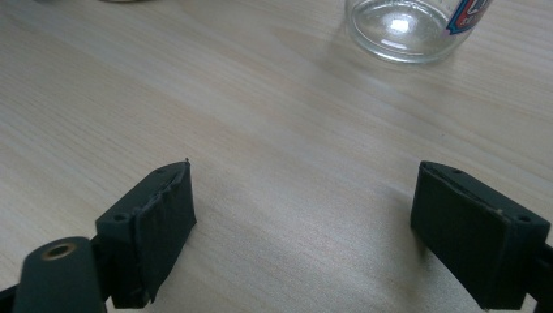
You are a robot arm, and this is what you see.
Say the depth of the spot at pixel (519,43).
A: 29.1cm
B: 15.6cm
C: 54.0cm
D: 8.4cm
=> B: 15.6cm
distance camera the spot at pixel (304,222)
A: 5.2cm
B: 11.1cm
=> B: 11.1cm
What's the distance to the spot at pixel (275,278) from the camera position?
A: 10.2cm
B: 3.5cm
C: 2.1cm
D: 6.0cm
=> A: 10.2cm
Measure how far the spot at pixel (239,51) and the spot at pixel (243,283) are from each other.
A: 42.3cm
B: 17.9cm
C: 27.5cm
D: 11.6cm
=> D: 11.6cm
